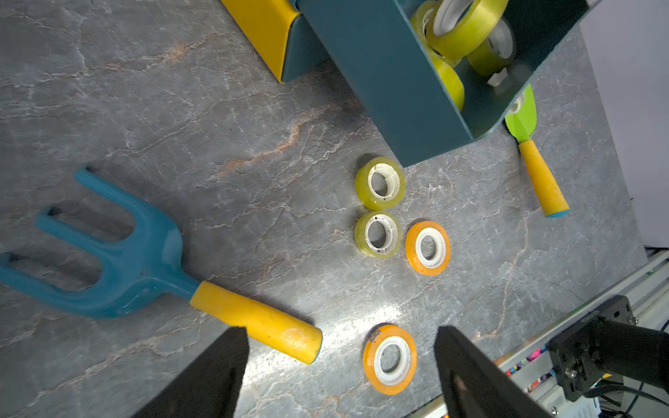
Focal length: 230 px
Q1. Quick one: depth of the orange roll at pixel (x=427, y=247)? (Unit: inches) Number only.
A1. 10.2

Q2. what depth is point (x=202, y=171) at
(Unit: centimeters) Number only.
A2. 19.3

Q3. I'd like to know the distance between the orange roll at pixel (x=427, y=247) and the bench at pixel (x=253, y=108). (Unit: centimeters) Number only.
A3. 22.0

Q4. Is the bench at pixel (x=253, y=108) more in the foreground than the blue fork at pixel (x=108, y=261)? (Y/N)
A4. N.

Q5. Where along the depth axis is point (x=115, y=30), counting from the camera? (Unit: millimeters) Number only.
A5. 185

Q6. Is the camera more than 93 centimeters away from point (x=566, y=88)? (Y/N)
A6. N.

